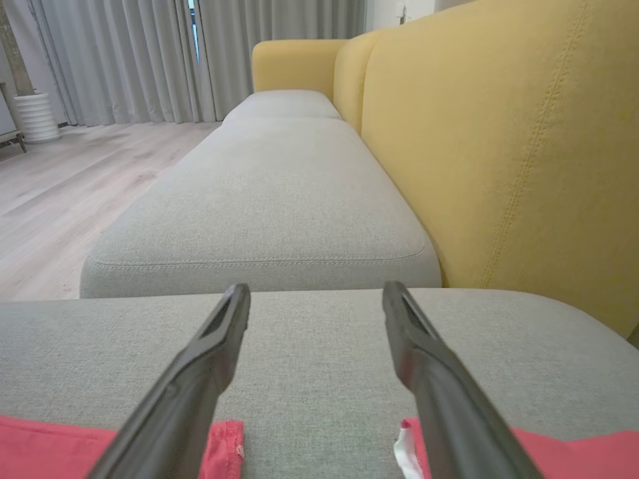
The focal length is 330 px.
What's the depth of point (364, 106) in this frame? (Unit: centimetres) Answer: 131.4 cm
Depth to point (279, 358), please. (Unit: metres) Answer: 0.245 m
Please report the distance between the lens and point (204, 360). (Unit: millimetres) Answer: 75 mm
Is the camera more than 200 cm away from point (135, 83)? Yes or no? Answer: Yes
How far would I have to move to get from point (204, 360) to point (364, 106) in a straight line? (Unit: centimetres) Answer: 136.8 cm
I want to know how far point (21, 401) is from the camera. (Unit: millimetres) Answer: 201 mm
